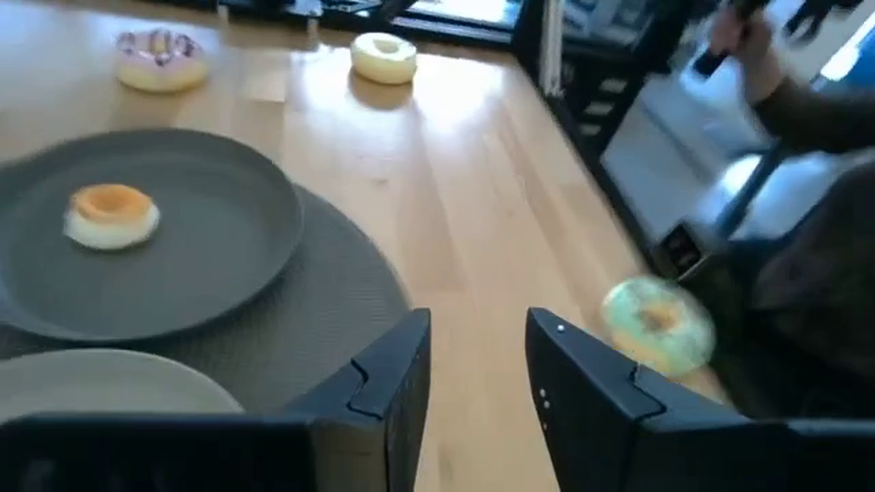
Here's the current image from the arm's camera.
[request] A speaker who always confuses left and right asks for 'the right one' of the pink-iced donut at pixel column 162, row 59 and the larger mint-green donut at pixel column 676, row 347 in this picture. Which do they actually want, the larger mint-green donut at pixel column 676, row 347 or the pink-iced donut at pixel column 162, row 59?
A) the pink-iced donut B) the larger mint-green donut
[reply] A)
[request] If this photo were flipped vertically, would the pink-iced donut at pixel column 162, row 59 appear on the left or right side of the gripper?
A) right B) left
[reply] B)
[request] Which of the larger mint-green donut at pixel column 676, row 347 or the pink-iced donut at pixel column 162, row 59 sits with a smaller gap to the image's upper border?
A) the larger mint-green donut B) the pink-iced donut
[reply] B)
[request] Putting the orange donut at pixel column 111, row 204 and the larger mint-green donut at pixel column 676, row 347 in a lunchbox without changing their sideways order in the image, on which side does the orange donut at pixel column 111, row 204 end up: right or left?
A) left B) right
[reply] A)
